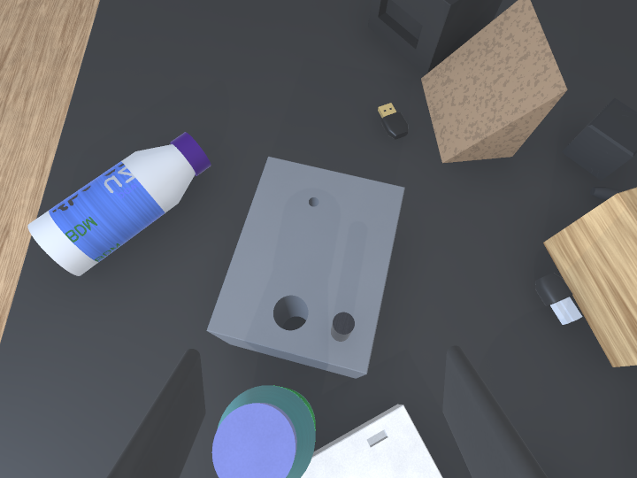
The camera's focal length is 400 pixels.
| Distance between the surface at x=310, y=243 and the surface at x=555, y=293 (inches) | 6.8 inches |
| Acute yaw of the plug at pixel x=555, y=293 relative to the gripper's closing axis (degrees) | 68 degrees |
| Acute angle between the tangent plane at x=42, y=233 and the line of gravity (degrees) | 89 degrees |
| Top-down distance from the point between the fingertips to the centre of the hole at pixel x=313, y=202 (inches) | 4.1 inches |
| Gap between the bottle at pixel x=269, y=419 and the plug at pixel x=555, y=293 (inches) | 6.9 inches |
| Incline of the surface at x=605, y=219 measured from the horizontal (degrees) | 90 degrees |
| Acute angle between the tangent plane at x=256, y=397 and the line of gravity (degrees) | 21 degrees |
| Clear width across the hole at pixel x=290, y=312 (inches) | 0.7 inches |
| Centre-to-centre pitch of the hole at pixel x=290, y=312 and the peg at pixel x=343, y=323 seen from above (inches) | 1.1 inches |
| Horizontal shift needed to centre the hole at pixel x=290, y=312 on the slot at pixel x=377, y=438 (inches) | 3.2 inches |
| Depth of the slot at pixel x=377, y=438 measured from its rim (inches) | 0.3 inches |
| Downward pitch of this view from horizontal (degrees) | 69 degrees |
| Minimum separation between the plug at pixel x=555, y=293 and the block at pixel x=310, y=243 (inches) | 4.3 inches |
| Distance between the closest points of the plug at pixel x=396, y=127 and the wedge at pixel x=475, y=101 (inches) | 0.9 inches |
